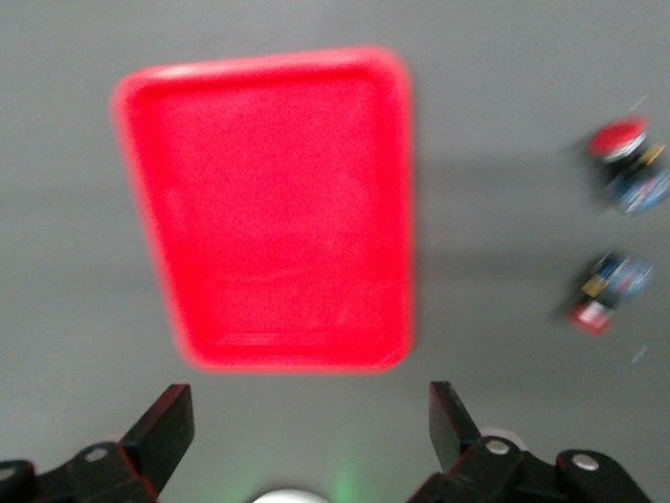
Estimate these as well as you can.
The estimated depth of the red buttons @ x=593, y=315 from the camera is 44.4cm.
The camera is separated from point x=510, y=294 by 45.1cm.
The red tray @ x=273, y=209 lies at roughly 43.2cm from the camera.
